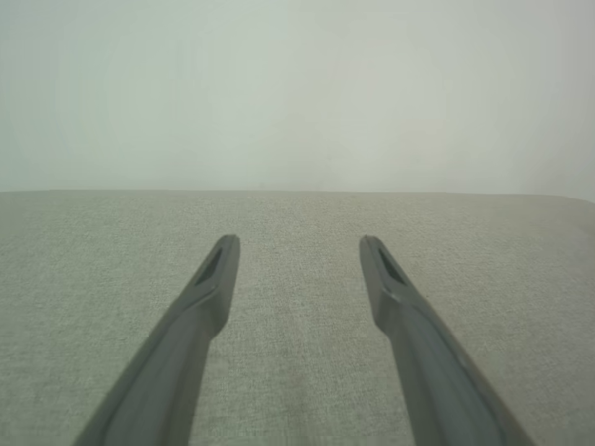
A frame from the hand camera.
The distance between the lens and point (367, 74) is 53 centimetres.
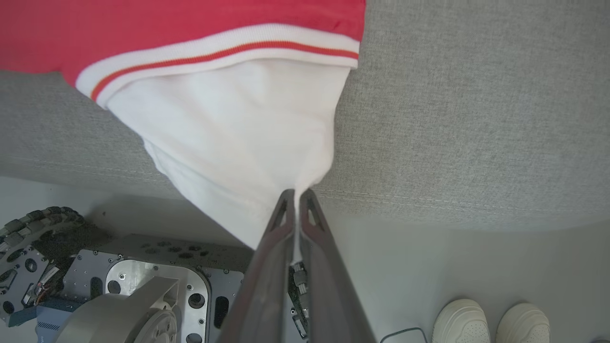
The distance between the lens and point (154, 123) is 14 centimetres.
